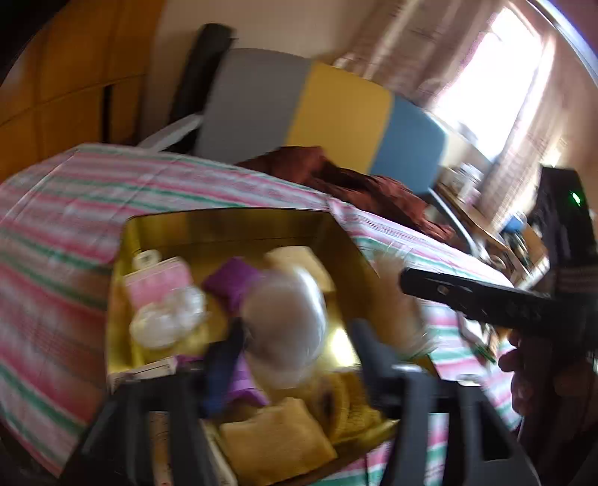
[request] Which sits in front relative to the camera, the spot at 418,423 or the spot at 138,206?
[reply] The spot at 418,423
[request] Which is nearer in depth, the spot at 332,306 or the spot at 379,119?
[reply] The spot at 332,306
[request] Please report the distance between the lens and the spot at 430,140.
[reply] 864 millimetres
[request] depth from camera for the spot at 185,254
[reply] 259 millimetres
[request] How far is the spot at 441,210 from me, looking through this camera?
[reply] 911 millimetres
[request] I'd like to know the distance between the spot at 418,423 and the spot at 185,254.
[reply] 278 millimetres
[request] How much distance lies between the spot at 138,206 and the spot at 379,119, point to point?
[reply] 955 millimetres
